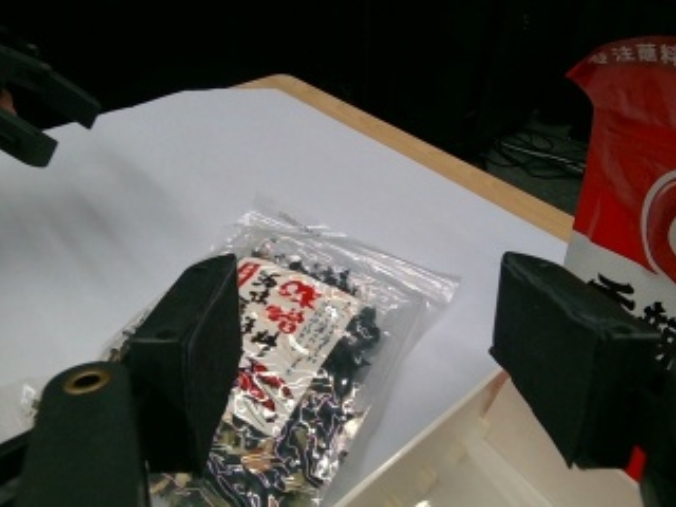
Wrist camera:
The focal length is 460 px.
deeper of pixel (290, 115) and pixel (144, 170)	pixel (290, 115)
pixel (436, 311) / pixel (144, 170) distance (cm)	33.3
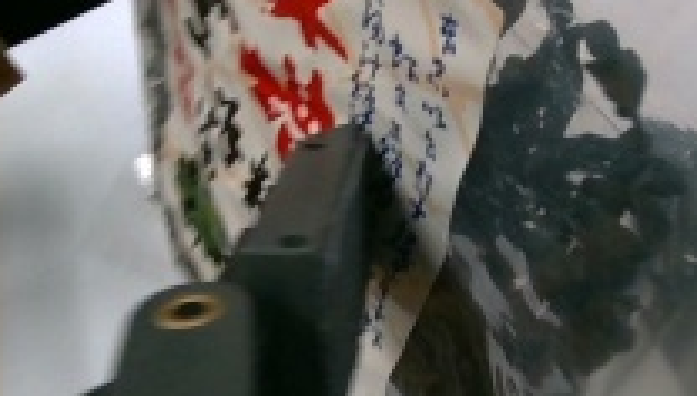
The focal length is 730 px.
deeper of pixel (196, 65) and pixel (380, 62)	pixel (196, 65)
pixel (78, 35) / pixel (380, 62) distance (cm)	44.6
